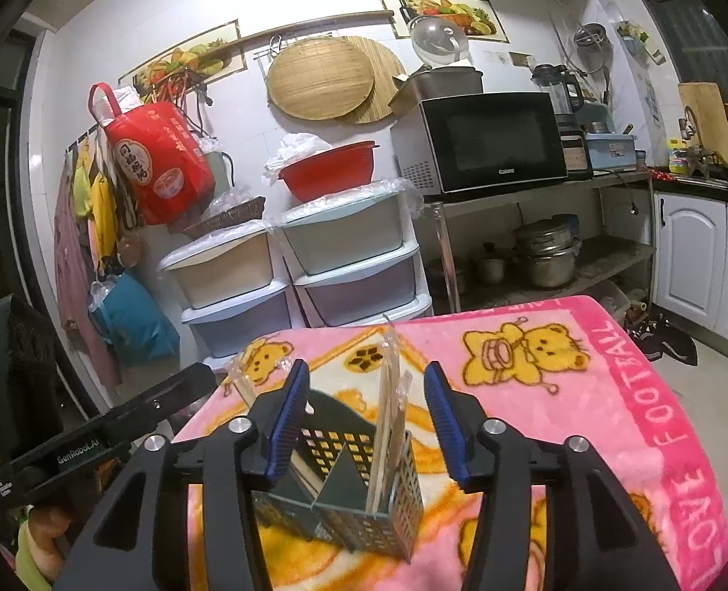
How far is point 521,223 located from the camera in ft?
3.799

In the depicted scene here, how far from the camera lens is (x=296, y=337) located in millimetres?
716

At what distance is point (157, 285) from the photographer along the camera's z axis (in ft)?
3.216

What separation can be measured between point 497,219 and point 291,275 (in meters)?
0.868

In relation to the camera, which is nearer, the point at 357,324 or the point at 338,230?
the point at 338,230

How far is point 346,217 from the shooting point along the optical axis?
702 millimetres

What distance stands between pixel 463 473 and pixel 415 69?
1.285 metres

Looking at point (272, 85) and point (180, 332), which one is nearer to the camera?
point (272, 85)

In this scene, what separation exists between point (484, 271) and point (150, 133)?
1218 millimetres

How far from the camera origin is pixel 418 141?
2.490 feet

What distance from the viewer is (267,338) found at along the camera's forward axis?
0.727 m

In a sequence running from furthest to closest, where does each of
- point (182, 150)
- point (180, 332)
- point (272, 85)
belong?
point (180, 332)
point (272, 85)
point (182, 150)

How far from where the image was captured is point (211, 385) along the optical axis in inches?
6.57

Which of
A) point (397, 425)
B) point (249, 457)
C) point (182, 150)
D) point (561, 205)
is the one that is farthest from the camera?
point (561, 205)

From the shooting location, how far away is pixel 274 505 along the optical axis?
0.688ft

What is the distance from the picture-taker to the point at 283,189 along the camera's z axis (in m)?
0.983

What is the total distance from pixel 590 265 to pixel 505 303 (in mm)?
493

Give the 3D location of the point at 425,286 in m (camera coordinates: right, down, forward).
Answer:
(0.180, -0.028, 0.854)

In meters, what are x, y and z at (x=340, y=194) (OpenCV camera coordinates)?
(-0.058, -0.243, 0.692)

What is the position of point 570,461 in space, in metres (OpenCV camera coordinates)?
(0.055, 0.045, 0.056)

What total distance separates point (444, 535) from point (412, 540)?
35 mm

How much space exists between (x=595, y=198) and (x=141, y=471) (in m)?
1.820

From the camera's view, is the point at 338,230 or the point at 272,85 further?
the point at 272,85
